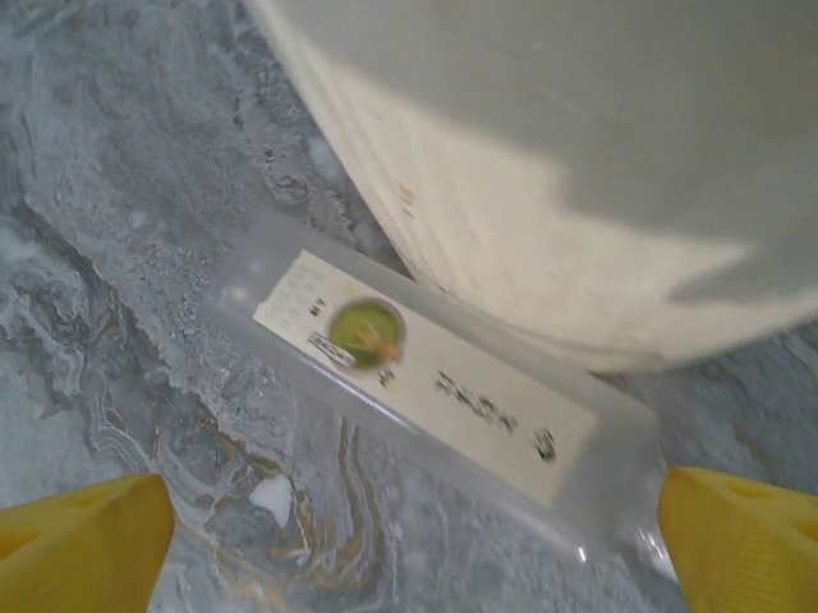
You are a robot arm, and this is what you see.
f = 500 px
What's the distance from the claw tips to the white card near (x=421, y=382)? 3.0 in
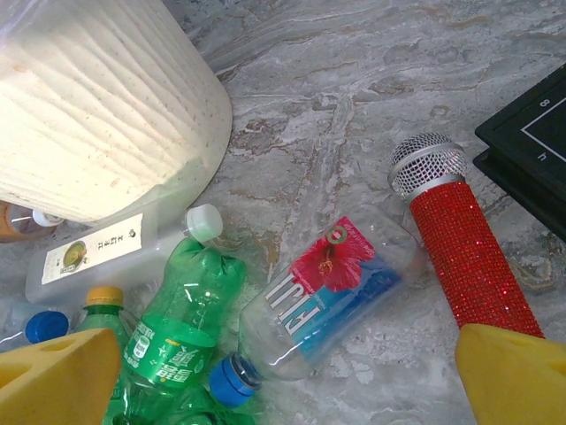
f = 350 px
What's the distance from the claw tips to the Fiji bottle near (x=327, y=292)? 4.6 in
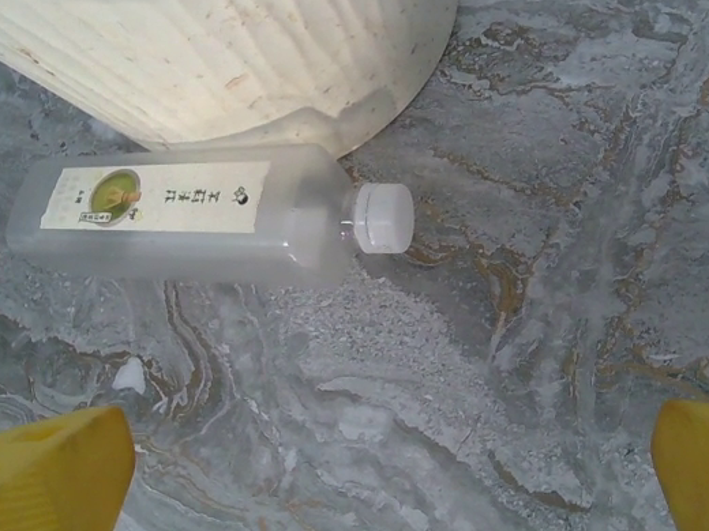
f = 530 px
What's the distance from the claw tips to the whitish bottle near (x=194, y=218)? 6.4 in
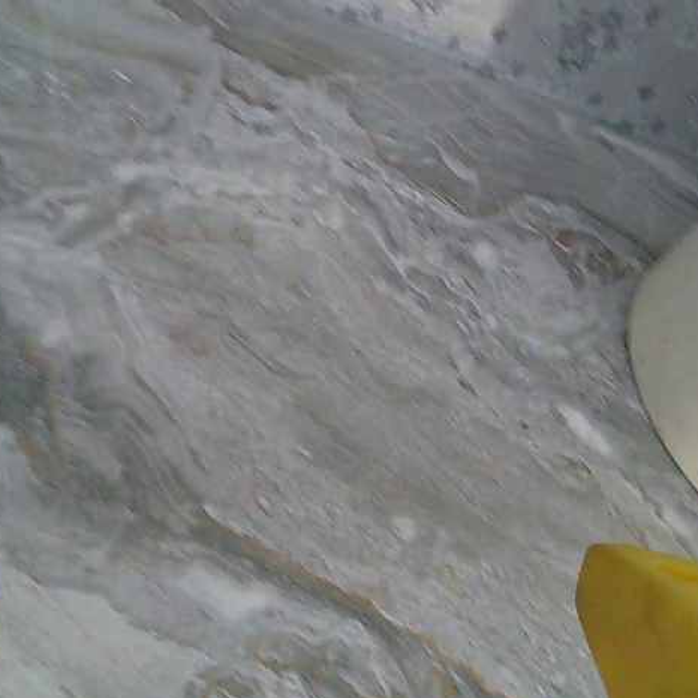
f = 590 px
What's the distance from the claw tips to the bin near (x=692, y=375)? 10.5 in
